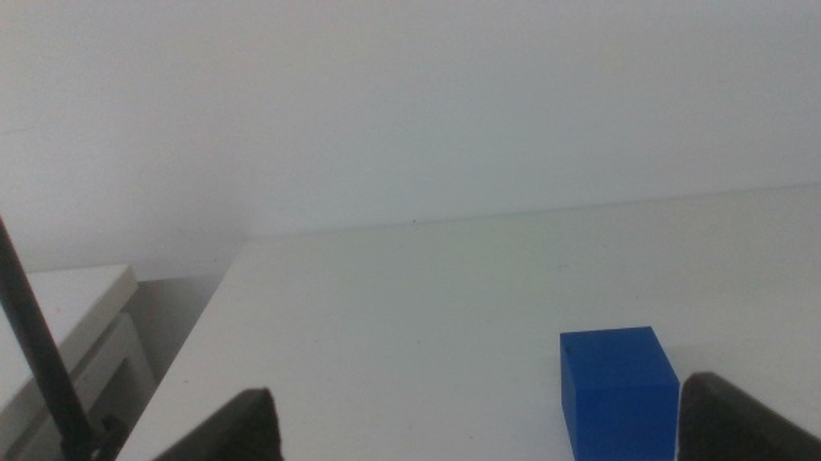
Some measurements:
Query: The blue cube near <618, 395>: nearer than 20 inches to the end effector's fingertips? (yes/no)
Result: Yes.
